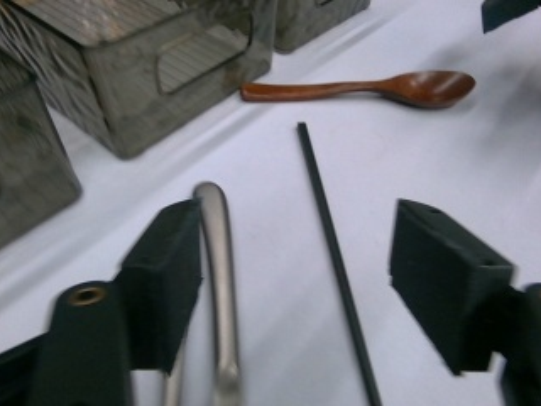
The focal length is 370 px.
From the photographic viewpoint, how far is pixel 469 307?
73 mm

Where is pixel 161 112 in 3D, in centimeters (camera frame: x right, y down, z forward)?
(-6.9, -5.7, 23.0)

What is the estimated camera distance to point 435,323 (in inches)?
3.30

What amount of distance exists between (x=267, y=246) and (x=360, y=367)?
0.247ft

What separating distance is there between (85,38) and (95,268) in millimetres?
243

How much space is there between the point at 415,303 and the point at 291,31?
276 millimetres

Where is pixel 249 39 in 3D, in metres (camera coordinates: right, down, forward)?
(-0.015, -0.117, 0.262)

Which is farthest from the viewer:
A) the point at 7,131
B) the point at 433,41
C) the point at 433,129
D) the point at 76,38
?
the point at 433,41

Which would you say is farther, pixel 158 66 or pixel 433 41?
pixel 433 41

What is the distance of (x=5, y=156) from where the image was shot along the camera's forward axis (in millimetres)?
163

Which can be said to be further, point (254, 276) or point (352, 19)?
point (352, 19)

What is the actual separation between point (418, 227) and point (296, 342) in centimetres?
10.3

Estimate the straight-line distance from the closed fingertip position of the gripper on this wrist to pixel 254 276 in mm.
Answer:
84

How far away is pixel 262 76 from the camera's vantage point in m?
0.302

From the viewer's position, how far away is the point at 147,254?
0.071 m

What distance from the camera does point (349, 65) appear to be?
323 millimetres

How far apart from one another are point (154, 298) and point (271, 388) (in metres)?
0.111

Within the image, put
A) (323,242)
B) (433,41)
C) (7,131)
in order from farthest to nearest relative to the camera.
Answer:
(433,41)
(323,242)
(7,131)

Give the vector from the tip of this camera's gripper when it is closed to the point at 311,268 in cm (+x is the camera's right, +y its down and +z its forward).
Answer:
(1.4, 2.7, 8.2)

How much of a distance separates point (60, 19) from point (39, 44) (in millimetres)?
178

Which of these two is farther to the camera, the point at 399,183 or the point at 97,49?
the point at 399,183

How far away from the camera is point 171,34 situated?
0.200 meters

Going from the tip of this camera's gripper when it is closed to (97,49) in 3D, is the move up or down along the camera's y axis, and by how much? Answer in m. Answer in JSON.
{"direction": "up", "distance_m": 0.081}

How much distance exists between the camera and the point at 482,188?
241 mm

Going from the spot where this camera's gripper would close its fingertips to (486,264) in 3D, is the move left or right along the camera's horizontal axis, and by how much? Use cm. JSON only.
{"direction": "right", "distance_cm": 3.4}

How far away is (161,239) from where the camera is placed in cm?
7.7

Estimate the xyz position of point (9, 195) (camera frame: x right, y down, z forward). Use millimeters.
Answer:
(-127, -4, 175)
